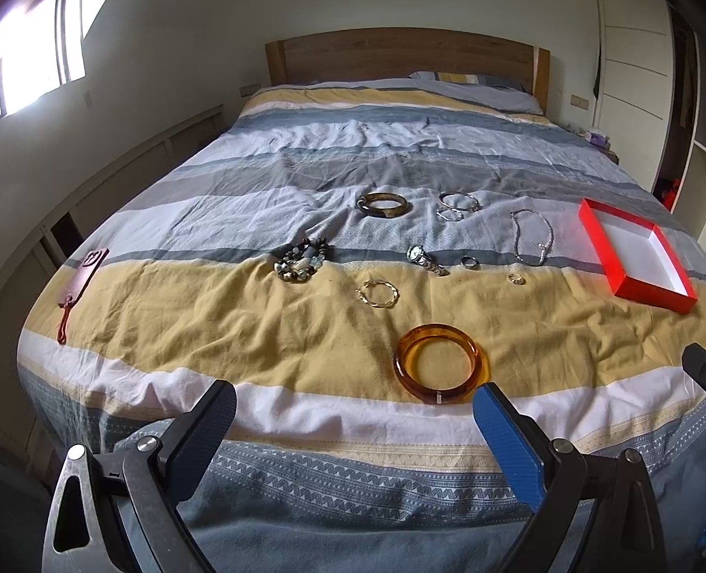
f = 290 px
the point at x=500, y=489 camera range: 0.141 meters.
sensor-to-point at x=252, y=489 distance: 0.149 meters.
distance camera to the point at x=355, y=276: 0.330 meters.
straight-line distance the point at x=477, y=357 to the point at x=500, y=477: 0.106 meters.
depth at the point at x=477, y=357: 0.227 meters.
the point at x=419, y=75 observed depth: 1.395 meters.
